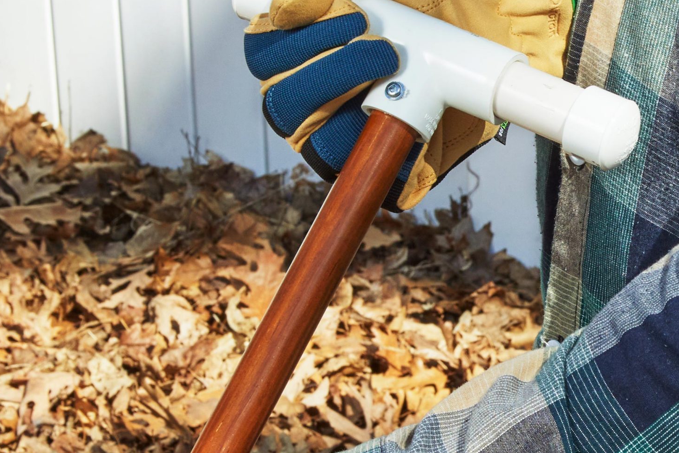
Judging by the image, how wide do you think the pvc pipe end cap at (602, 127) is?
1.6 in

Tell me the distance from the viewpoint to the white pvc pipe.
42.4 in

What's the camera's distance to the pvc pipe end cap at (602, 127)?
38.1 in

